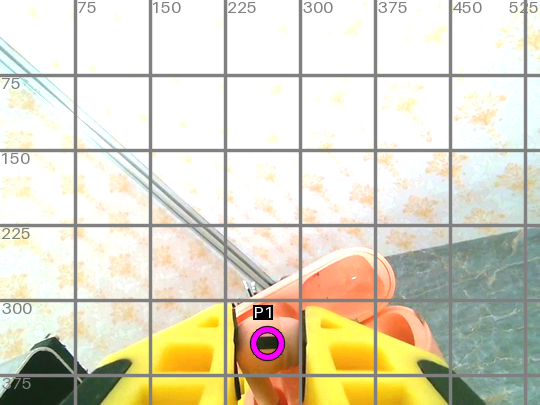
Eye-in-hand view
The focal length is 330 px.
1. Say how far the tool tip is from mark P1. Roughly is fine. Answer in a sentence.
I estimate 14 mm.
